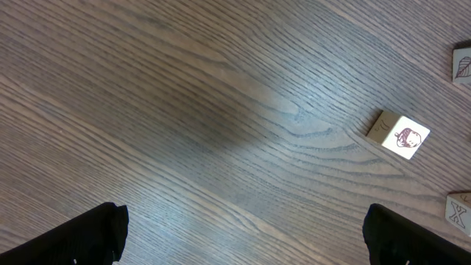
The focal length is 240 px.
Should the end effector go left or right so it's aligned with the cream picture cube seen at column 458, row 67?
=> right
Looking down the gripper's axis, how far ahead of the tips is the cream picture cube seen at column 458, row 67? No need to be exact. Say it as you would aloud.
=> fifteen centimetres
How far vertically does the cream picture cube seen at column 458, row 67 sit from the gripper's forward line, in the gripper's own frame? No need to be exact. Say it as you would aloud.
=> three centimetres up
